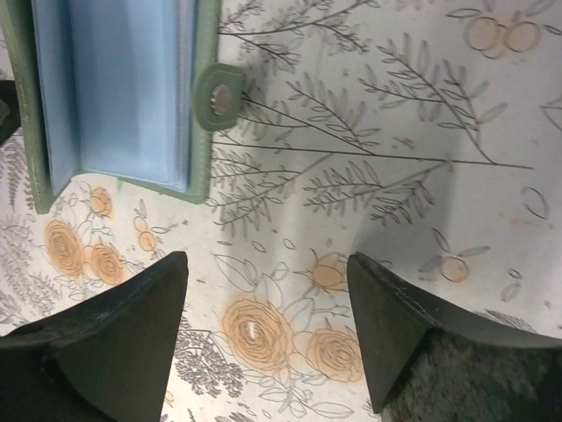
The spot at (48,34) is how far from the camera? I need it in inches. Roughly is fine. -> It's about 6 in away.
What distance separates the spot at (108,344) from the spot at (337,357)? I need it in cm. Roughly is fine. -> About 12 cm.
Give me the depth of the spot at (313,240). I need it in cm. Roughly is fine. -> It's 16 cm away.
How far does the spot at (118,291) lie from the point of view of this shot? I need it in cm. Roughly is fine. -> The camera is 10 cm from the spot at (118,291).
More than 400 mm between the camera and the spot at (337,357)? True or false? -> False.
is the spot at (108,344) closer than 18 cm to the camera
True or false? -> True.
